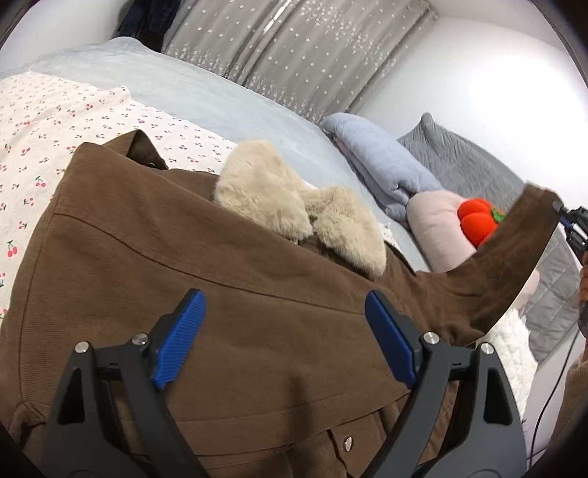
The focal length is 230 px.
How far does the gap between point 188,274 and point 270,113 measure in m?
0.79

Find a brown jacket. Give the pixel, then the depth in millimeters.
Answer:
(228, 294), 164 millimeters

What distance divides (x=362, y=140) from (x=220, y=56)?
61.30 inches

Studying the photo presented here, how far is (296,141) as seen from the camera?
26.61 inches

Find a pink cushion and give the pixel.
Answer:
(434, 228)

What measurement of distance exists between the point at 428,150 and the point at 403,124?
0.48 metres

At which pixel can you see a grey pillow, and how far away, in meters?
(463, 169), 0.985 meters

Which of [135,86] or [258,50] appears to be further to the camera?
[258,50]

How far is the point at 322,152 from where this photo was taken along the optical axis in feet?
2.53

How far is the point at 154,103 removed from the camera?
342 millimetres

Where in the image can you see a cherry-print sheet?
(55,121)

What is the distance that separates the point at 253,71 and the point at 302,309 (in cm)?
208.3

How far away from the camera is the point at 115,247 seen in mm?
118

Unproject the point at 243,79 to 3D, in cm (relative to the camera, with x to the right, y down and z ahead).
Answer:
(-36.7, -137.7, 163.5)

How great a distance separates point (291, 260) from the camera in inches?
8.36

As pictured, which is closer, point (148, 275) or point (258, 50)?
point (148, 275)

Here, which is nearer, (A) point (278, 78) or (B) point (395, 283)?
(B) point (395, 283)

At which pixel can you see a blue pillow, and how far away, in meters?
(379, 158), 0.759 meters

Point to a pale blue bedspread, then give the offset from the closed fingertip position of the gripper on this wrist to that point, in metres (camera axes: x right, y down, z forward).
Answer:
[221, 99], offset (-0.188, -0.434, 0.432)

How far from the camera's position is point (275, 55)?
151.3 cm

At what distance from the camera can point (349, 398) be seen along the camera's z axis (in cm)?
15.2

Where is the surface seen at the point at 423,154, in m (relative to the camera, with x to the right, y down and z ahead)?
(0.931, -0.540, 1.241)

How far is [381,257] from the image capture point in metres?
0.31
